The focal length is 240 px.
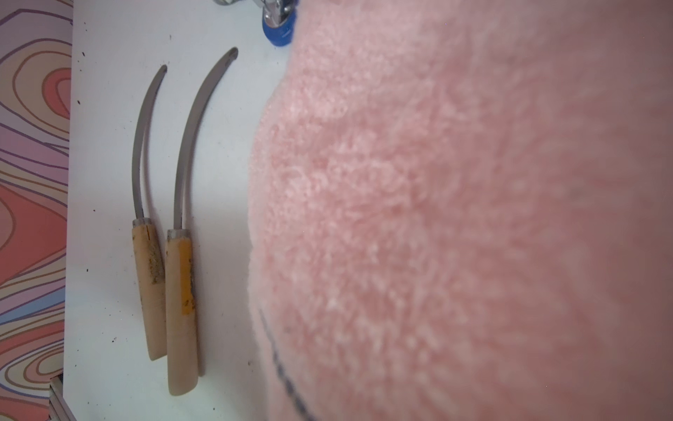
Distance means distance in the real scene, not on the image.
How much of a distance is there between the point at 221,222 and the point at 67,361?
1.693 ft

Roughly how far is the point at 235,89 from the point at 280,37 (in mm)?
58

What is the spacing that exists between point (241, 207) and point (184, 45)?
17.9 cm

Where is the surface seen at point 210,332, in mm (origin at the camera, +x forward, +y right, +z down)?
(219, -106, 106)

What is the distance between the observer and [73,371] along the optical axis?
0.42m

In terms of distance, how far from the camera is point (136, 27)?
29.8 cm

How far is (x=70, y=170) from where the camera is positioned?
0.42 meters

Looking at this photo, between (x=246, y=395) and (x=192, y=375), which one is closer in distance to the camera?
(x=246, y=395)

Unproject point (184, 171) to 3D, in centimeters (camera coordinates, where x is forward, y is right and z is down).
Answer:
(23.6, -14.0, -3.6)

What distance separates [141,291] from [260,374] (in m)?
0.15

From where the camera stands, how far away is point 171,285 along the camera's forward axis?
219 mm

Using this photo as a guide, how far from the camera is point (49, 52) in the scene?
1.458 ft

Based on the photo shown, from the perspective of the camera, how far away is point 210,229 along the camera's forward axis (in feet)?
0.72

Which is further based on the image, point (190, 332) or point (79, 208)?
point (79, 208)

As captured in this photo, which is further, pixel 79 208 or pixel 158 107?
pixel 79 208

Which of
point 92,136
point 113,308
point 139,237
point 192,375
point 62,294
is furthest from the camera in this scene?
point 62,294

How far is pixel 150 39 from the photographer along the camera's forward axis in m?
0.28

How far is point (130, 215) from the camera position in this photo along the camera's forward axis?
301mm

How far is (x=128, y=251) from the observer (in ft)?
1.00

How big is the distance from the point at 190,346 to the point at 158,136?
0.21 metres

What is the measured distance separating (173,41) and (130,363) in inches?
14.48

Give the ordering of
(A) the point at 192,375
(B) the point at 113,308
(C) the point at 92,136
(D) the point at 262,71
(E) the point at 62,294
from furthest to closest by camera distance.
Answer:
(E) the point at 62,294, (C) the point at 92,136, (B) the point at 113,308, (A) the point at 192,375, (D) the point at 262,71

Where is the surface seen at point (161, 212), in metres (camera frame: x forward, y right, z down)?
(0.263, -0.183, 0.002)
